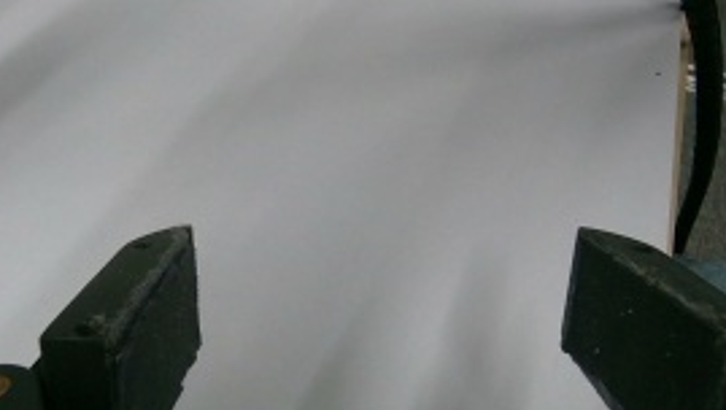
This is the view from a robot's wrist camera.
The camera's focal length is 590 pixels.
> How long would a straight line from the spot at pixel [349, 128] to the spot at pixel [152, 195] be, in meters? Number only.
0.066
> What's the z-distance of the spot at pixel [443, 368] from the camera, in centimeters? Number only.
14.3
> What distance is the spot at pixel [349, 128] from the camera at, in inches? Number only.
7.6
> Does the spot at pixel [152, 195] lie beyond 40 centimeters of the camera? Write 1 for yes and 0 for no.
0
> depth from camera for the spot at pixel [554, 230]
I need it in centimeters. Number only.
17.0
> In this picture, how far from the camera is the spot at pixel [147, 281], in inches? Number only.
3.0
